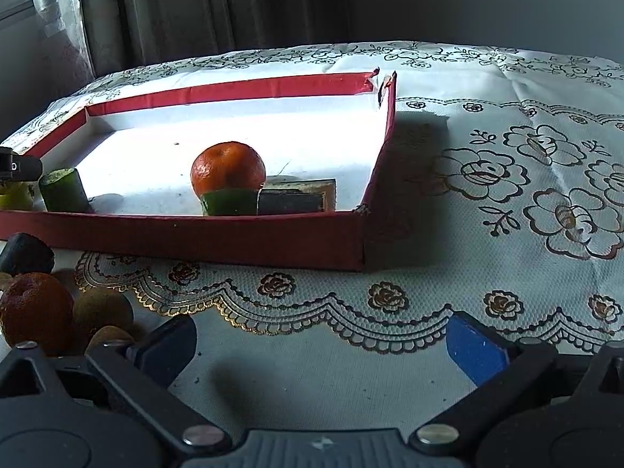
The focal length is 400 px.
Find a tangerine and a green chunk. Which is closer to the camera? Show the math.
Tangerine: at (231, 164), depth ≈ 22.4 cm
Green chunk: at (234, 200), depth ≈ 20.0 cm
Depths: 20.0 < 22.4
Closer to the camera: green chunk
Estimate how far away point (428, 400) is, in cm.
13.3
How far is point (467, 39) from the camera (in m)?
1.034
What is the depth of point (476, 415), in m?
0.061
